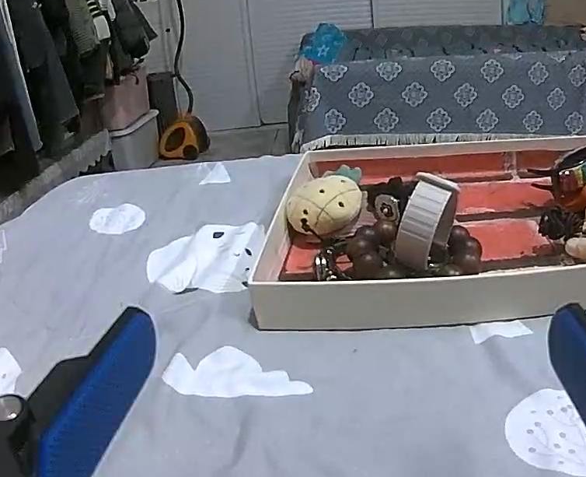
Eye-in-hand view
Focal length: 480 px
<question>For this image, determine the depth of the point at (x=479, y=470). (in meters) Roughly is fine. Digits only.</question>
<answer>0.2</answer>
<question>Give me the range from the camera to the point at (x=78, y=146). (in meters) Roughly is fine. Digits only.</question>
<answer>2.2</answer>
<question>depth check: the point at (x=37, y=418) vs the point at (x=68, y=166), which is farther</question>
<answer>point at (x=68, y=166)</answer>
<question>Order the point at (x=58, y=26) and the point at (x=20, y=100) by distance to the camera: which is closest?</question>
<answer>point at (x=20, y=100)</answer>
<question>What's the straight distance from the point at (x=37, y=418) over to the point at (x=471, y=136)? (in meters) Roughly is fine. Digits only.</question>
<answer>1.6</answer>
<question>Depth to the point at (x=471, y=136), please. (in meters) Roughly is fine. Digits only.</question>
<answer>1.5</answer>
